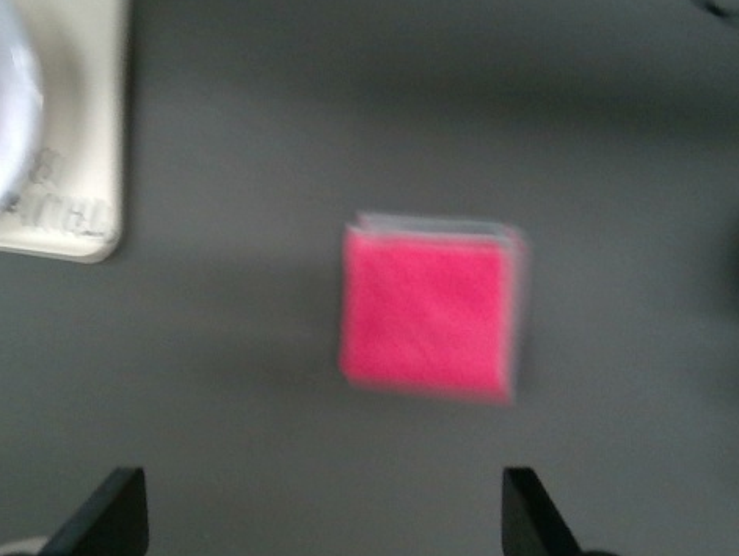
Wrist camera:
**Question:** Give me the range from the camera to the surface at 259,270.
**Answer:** About 0.476 meters

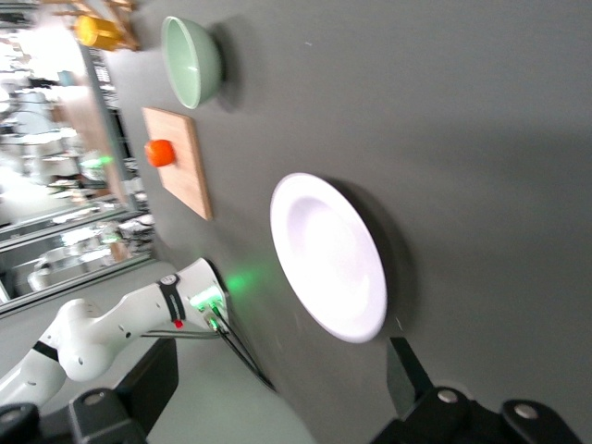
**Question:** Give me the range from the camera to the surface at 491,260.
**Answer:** About 0.293 meters

